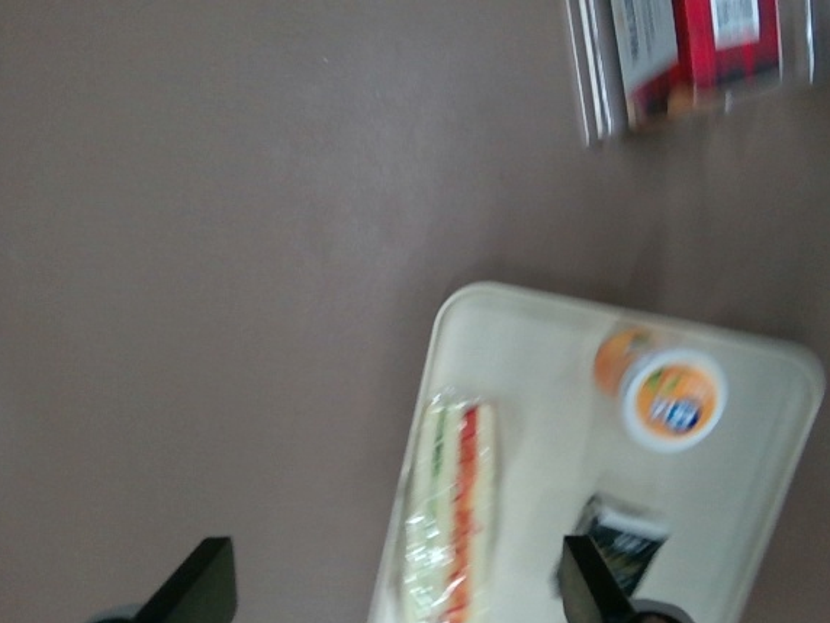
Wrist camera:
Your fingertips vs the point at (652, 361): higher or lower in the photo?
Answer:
lower
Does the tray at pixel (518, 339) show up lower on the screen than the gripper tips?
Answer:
no
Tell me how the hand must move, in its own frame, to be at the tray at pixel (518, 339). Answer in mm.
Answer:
right 62, up 32 and forward 228
